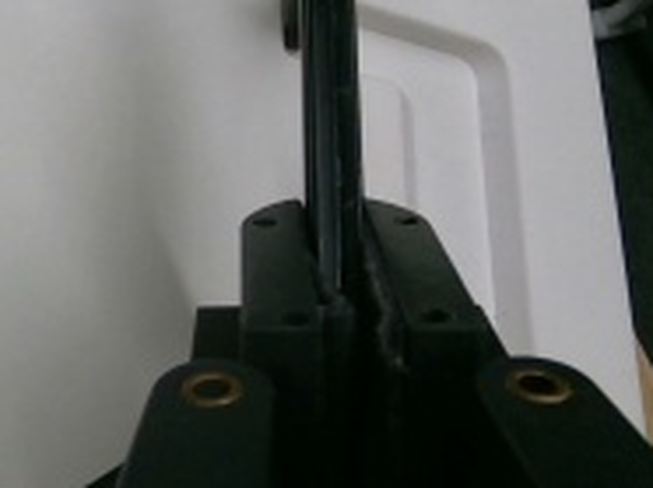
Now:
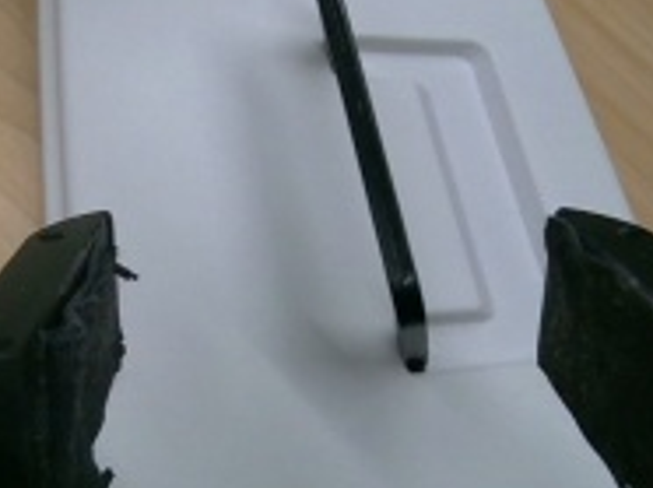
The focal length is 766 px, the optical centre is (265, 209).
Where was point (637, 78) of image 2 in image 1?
hidden
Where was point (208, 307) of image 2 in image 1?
out of view
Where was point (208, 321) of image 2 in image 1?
out of view
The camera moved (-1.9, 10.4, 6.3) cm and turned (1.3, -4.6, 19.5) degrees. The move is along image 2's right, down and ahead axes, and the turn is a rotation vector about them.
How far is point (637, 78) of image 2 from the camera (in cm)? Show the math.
In image 1: hidden, so can't triangulate
Depth ≈ 31.9 cm
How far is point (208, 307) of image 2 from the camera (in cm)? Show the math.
In image 1: out of view, so can't triangulate
Depth ≈ 19.3 cm
